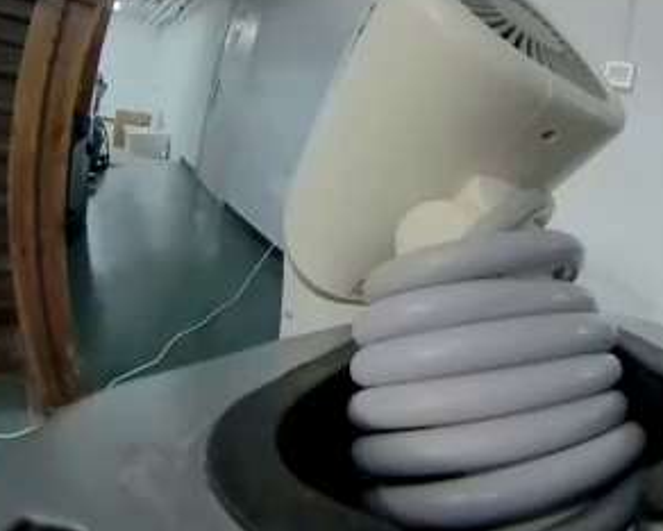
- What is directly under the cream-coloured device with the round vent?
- A grey spiral coil
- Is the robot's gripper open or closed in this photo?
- Can't tell; no jaws clearly visible
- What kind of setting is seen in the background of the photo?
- It is an indoor room or corridor with pale walls and a smooth dark green floor.
- Can you tell how far the cream hair dryer near column 457, row 139 is from the camera (inches)?
- Estimated at 2.9 inches.
